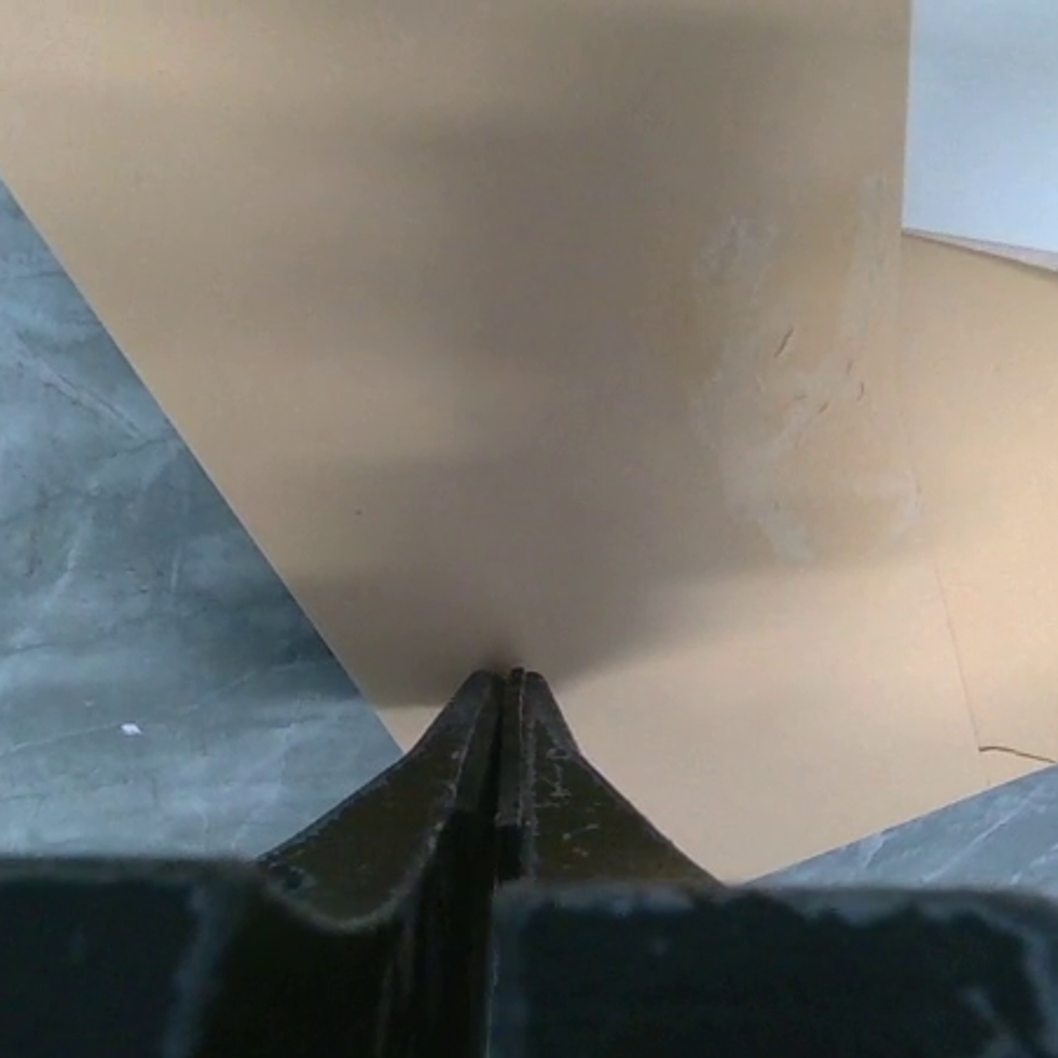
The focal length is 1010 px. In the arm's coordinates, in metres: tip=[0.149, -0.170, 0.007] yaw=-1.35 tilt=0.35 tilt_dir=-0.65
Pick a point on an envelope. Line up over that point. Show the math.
Envelope: pixel (609, 352)
Going straight down, the gripper lands at: (504, 681)
Offset right in the image: about 0.013 m
Offset up in the image: about 0.053 m
Image right, in the arm's axes = (cos(yaw), sin(yaw)) = (cos(-1.35), sin(-1.35)) = (0.219, -0.976)
Image up, in the arm's axes = (-sin(yaw), cos(yaw)) = (0.976, 0.219)
Move = offset right * image right + offset up * image up = 0.013 * (0.219, -0.976) + 0.053 * (0.976, 0.219) = (0.055, -0.001) m
New position = tip + move = (0.149, -0.170) + (0.055, -0.001) = (0.204, -0.171) m
Distance to move = sqrt(0.055^2 + (-0.001)^2) = 0.055 m
Lined up before the move (within 0.02 m)? 0.055 >= 0.02, so no
